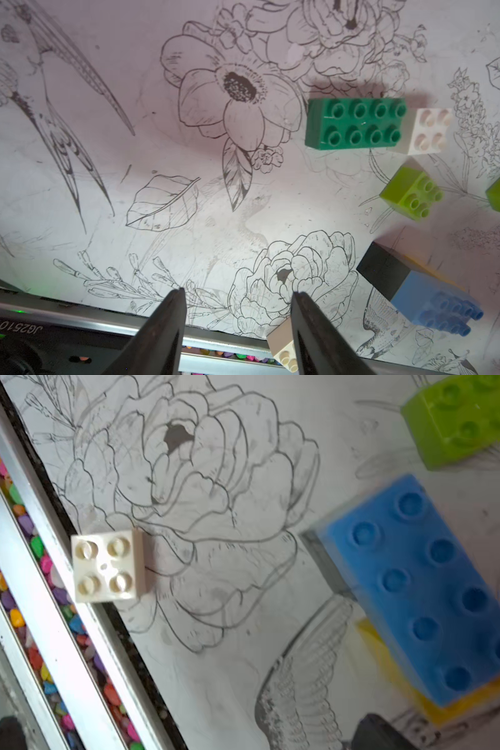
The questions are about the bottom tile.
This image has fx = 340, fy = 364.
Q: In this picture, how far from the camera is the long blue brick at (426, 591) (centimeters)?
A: 11.9 centimeters
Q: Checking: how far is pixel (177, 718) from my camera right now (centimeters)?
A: 17.9 centimeters
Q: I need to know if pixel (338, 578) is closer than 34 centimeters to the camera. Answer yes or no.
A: yes
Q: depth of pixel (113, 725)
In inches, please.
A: 7.0 inches
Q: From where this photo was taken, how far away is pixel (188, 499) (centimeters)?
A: 17.6 centimeters
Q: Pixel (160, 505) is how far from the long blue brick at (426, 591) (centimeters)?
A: 12.1 centimeters
